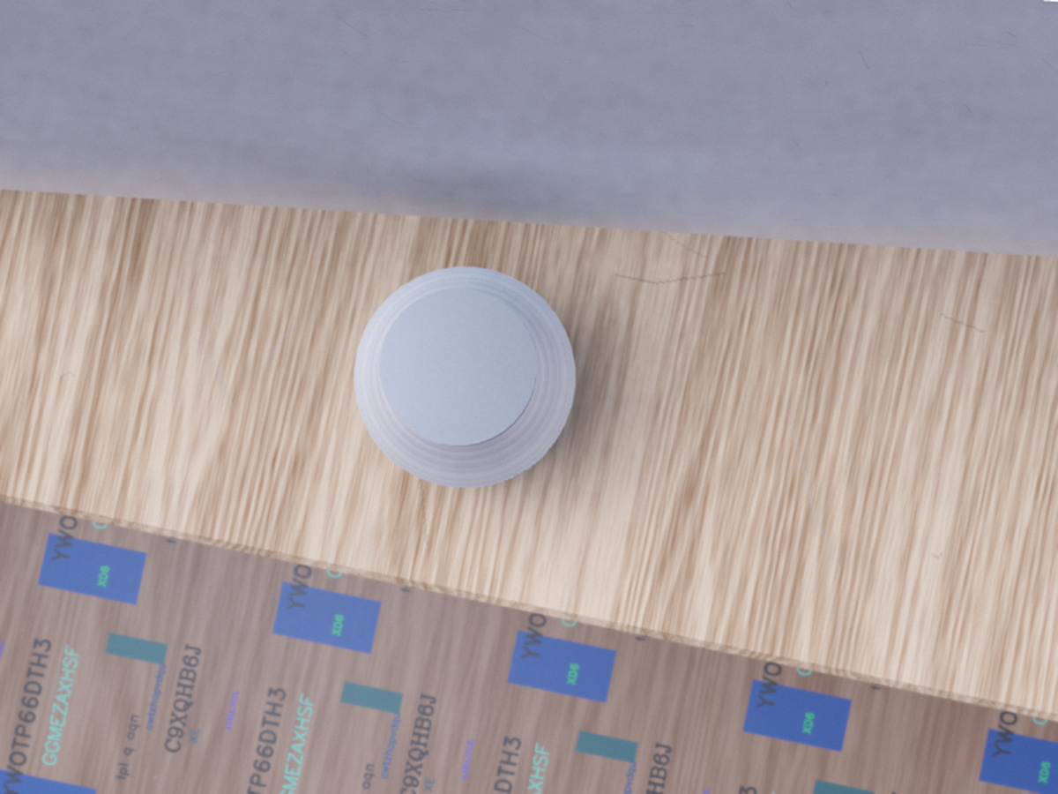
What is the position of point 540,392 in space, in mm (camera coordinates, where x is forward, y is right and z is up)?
(408, 2, 1)

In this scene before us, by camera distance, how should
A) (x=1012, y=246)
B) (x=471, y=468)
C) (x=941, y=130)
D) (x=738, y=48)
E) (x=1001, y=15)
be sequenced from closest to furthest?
(x=1001, y=15) → (x=738, y=48) → (x=941, y=130) → (x=471, y=468) → (x=1012, y=246)

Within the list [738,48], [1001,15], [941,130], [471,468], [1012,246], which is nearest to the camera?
[1001,15]

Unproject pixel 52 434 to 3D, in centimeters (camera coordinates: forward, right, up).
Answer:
(51.5, -12.1, -1.0)

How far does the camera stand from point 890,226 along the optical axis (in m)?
0.478

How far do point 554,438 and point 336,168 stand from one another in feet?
0.256

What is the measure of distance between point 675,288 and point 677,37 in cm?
22.8

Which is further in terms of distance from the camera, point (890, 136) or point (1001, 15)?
point (890, 136)

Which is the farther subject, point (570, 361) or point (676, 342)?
point (676, 342)

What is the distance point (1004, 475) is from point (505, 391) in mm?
181

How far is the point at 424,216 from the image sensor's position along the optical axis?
51.7cm

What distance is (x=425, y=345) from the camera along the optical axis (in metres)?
0.386

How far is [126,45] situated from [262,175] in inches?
5.45

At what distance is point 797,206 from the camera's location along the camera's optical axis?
0.455 m

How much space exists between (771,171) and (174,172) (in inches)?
5.62

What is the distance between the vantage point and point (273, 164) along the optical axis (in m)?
0.442

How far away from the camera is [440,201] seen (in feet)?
1.594

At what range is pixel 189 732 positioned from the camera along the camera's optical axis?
1.453 meters

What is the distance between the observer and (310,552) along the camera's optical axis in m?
0.514

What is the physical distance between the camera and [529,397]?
15.17 inches

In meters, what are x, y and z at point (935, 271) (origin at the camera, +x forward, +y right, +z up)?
(0.516, 0.104, 0.032)

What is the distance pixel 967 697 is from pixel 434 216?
0.182 m

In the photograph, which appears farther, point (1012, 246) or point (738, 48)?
point (1012, 246)
